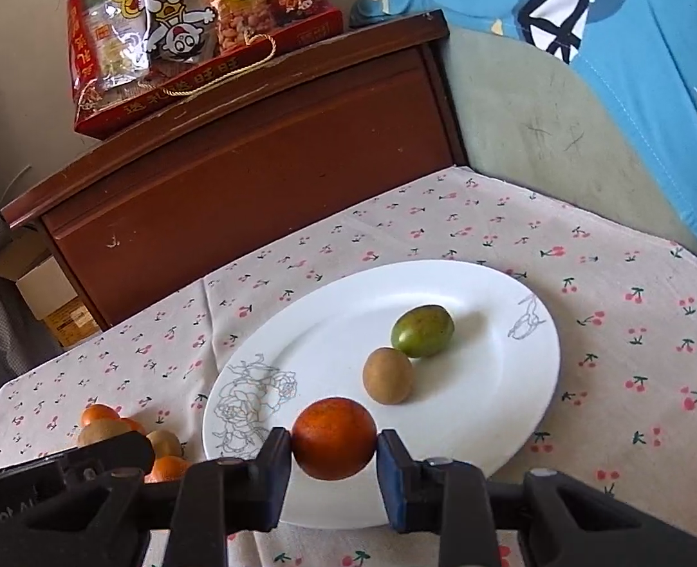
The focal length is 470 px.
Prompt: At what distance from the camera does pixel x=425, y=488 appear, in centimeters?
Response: Approximately 9.4 cm.

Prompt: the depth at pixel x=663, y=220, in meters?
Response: Approximately 0.252 m.

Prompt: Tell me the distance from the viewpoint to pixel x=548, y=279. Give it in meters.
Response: Approximately 0.290 m.

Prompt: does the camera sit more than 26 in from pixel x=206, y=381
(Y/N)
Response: N.

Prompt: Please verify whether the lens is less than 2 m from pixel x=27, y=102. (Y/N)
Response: Y.

